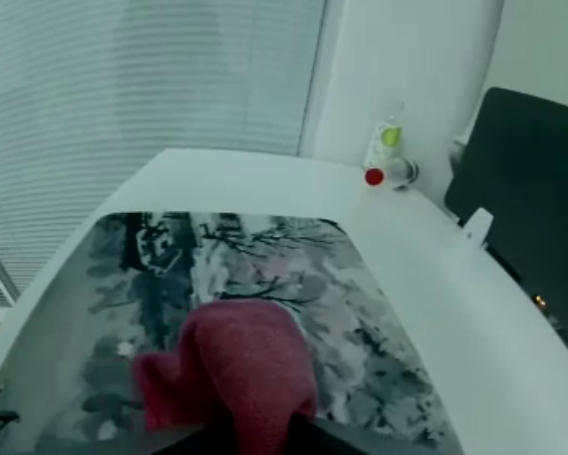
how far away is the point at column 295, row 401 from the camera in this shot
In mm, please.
Looks like 88 mm.
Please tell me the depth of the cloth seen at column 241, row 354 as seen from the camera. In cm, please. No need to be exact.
Somewhere near 10 cm.
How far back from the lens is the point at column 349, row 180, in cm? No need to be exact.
53 cm from the camera.
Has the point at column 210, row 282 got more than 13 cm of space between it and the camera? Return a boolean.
True
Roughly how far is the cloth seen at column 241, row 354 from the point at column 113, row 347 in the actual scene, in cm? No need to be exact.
It comes to 10 cm.
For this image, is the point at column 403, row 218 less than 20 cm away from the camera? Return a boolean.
False
